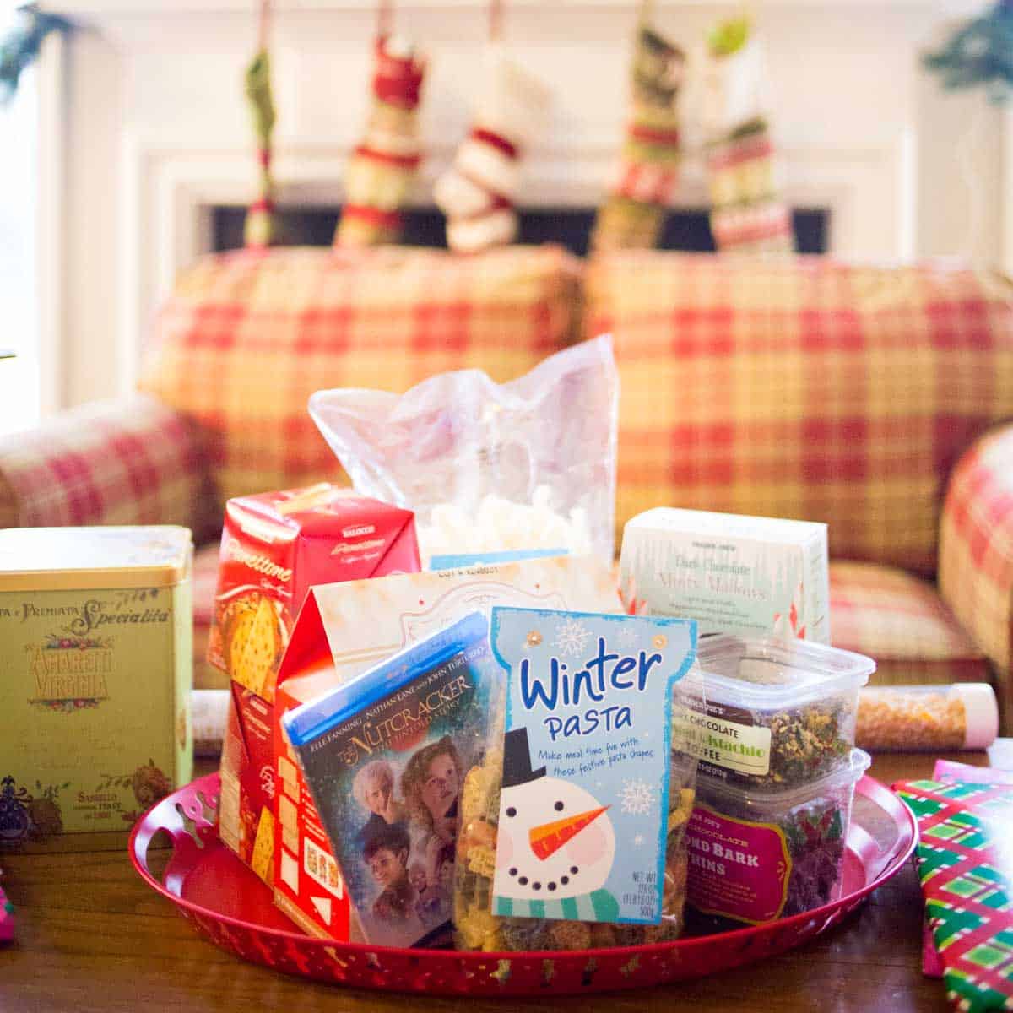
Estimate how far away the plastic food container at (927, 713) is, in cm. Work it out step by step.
Endpoints: (856, 719), (999, 718)
Physical size ≈ 10.2 cm
Apparent size = √((999 - 856)² + (719 - 718)²) = 143 px
Focal length ≈ 1170 px
Depth = focal length × physical size / apparent size = 1170 × 10.2 / 143 = 83.5 cm
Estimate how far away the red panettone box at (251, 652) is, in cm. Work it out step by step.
Endpoints: (392, 505), (225, 844)
Physical size ≈ 20.3 cm
Apparent size = √((392 - 225)² + (844 - 505)²) = 378 px
Depth = focal length × physical size / apparent size = 1170 × 20.3 / 378 = 62.8 cm
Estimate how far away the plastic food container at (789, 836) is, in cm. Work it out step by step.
Endpoints: (688, 834), (848, 834)
Physical size ≈ 7.7 cm
Apparent size = 848 - 688 = 160 px
Depth = focal length × physical size / apparent size = 1170 × 7.7 / 160 = 56.3 cm
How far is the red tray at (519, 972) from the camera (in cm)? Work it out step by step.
Endpoints: (128, 854), (910, 859)
Physical size ≈ 34.3 cm
Apparent size = √((910 - 128)² + (859 - 854)²) = 782 px
Depth = focal length × physical size / apparent size = 1170 × 34.3 / 782 = 51.3 cm
